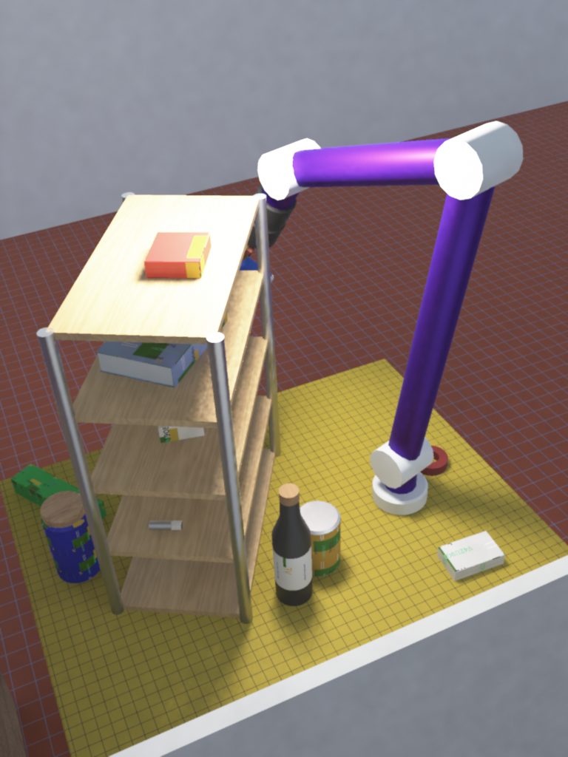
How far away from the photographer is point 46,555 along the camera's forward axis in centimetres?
142.8

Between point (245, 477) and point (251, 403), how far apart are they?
0.137 m

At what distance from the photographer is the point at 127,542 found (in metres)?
1.255

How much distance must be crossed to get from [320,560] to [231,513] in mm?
256

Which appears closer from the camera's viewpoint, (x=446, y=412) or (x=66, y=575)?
(x=66, y=575)

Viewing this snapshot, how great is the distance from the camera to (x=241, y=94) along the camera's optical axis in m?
4.052

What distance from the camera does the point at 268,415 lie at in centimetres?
148.8

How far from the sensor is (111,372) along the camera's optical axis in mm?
1154

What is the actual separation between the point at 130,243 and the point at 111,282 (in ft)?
0.356

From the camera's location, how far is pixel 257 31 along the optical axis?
391.6cm

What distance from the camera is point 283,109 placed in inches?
165.35

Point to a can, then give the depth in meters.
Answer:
[323, 536], 1.304 meters

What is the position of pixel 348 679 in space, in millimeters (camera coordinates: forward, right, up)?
(789, 62, -289)

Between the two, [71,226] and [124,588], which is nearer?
[124,588]

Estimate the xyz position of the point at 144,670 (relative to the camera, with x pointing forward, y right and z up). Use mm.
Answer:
(1240, -210, -440)

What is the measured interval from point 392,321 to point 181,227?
206.9 centimetres

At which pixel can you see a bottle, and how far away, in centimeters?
(291, 550), 124.1 centimeters

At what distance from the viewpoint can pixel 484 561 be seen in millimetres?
1349
